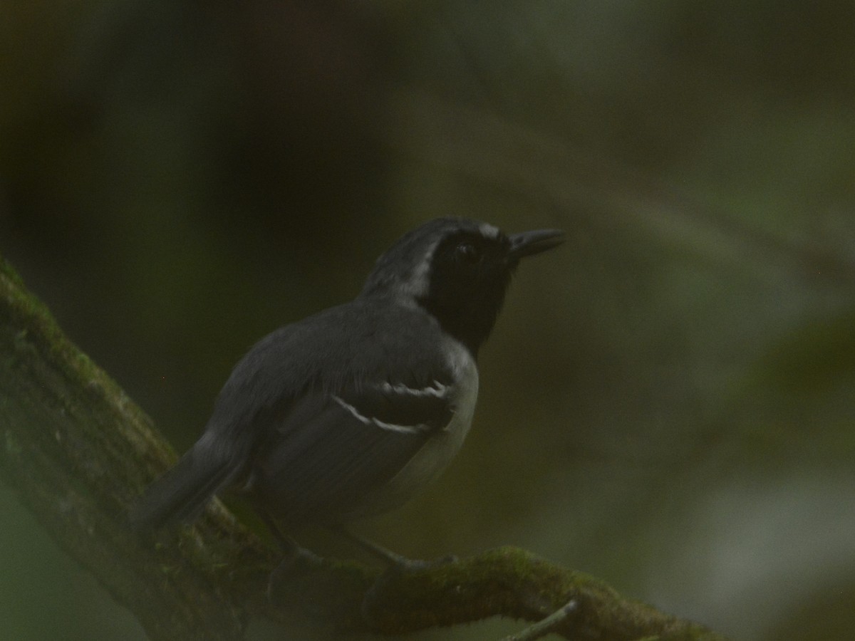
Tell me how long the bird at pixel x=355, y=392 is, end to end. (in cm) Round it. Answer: 11 cm
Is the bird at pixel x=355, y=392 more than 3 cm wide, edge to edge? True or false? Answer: true
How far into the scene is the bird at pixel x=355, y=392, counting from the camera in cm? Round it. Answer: 29 cm
